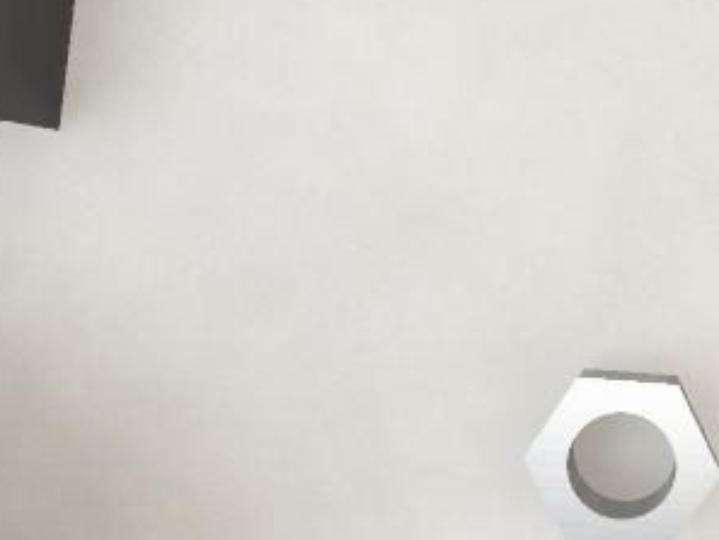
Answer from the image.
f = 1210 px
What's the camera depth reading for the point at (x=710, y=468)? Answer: 17.4 cm
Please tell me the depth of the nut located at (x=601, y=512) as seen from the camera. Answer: 18.0 cm
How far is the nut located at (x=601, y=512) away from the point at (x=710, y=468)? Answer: 1.8 cm
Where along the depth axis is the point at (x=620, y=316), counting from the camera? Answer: 19.0 cm
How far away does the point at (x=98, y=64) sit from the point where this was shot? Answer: 21.1 cm
